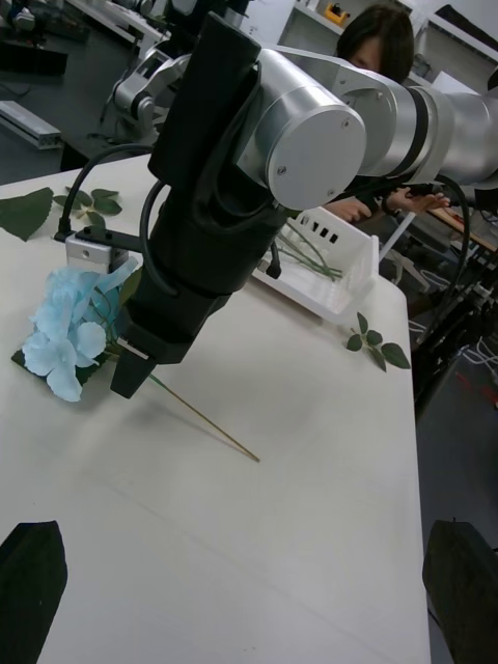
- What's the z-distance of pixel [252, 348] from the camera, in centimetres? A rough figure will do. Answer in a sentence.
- Looking through the camera, pixel [252, 348] is about 58 centimetres away.
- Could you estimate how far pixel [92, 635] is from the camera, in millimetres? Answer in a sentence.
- From the viewpoint of this photo, pixel [92, 635] is 268 millimetres away.
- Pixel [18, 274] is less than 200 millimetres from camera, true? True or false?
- false
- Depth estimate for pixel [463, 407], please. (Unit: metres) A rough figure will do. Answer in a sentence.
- Pixel [463, 407] lies at roughly 2.32 metres from the camera.
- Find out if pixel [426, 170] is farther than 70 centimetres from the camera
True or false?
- false
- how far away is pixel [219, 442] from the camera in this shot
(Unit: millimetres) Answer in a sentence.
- Measured from the camera, pixel [219, 442] is 433 millimetres away.
